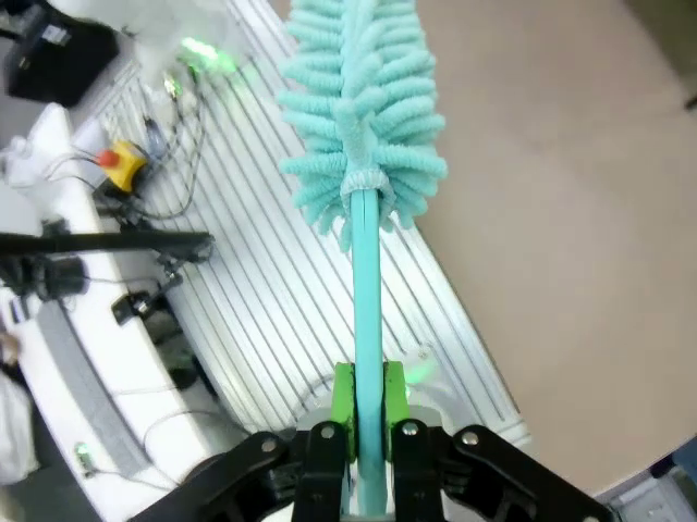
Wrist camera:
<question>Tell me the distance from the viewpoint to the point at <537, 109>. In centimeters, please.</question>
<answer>38.0 centimeters</answer>
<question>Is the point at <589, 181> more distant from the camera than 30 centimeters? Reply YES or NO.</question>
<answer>YES</answer>
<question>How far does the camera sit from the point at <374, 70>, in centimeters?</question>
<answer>13.7 centimeters</answer>
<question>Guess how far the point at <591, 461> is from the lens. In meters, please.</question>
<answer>0.394 meters</answer>
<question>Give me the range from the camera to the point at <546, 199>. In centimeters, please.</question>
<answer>39.2 centimeters</answer>
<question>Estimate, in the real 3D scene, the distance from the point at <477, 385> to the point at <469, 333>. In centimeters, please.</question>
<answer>6.9 centimeters</answer>
